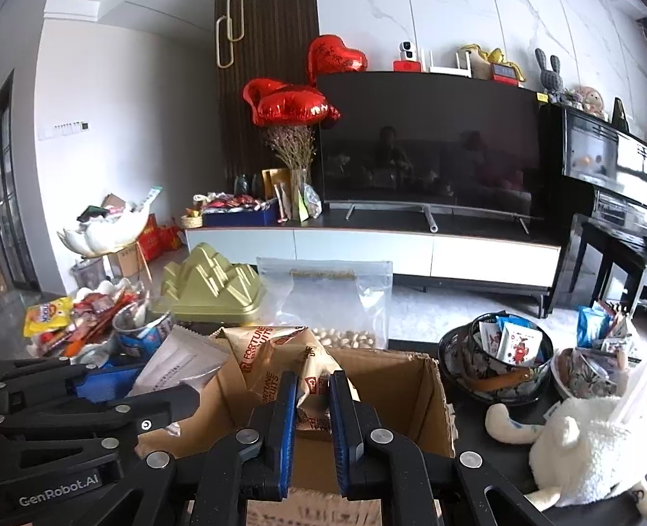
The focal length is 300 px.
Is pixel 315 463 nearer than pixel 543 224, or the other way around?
pixel 315 463

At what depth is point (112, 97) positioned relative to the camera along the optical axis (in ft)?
5.66

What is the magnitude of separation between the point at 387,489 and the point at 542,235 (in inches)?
62.75

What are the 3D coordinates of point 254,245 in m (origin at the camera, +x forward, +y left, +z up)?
(1.453, 0.346, 0.089)

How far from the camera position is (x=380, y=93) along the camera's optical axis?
1289 mm

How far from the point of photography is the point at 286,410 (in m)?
0.08

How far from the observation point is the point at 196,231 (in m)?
1.49

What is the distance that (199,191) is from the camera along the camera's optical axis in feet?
10.26

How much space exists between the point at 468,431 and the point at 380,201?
4.392 feet

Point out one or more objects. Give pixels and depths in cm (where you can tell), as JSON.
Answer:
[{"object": "white plush toy", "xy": [595, 449]}, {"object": "tabletop", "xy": [480, 446]}, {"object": "cardboard box", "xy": [408, 401], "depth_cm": 26.8}, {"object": "white pouch", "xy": [184, 367], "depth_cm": 14.2}, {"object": "brown bag", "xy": [289, 367]}]

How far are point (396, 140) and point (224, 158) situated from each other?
1.05 m

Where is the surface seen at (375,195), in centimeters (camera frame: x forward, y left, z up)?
(152.1, -27.5, 36.1)

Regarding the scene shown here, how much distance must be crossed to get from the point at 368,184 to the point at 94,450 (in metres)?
1.56

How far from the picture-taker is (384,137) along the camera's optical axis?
1.39m

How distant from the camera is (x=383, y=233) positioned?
1276mm

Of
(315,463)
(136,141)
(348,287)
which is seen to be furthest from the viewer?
(136,141)

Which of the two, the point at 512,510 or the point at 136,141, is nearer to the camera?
the point at 512,510

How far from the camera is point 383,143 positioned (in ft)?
4.59
